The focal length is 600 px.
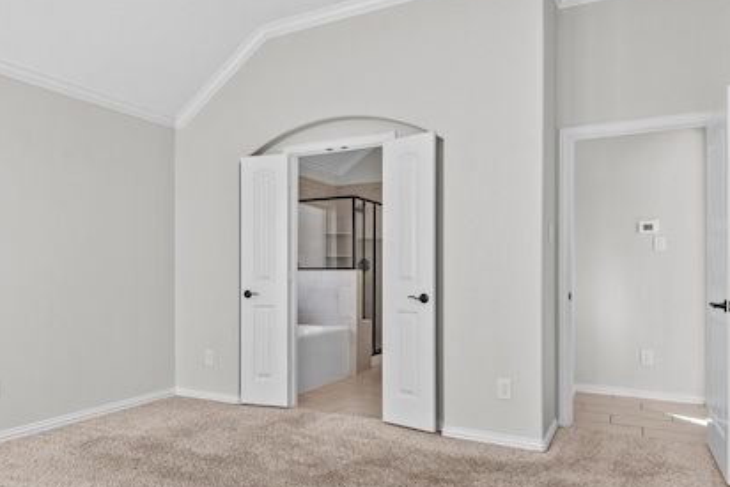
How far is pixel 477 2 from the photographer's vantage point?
379cm

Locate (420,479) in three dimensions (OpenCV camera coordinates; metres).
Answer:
(0.27, 1.16, 2.94)

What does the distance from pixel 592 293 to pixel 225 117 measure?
3.37 metres

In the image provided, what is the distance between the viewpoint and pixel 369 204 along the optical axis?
24.9ft

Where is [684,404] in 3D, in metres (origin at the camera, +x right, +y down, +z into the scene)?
(2.44, 1.25, 4.90)

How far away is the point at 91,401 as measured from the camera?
397 cm

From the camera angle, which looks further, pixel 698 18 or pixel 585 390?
pixel 585 390

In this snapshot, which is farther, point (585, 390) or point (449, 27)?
point (585, 390)

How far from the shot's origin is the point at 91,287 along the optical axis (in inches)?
158

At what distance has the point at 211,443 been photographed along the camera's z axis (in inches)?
134

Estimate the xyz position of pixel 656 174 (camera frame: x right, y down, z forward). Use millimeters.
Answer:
(2301, -544, 5118)

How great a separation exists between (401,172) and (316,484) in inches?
79.8

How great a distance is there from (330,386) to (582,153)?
294 centimetres

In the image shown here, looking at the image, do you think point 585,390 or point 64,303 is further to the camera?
point 585,390

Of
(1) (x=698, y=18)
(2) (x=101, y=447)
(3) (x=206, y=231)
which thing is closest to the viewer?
(2) (x=101, y=447)

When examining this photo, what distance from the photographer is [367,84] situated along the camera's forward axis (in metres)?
4.12

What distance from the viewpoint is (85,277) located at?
3963 millimetres

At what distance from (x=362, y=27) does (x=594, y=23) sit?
1495 mm

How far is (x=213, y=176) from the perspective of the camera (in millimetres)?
4666

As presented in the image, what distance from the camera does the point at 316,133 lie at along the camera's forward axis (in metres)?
4.42

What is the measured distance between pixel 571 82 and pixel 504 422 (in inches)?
88.7

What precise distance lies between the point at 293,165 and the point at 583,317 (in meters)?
2.79

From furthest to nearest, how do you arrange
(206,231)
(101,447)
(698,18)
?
(206,231), (698,18), (101,447)
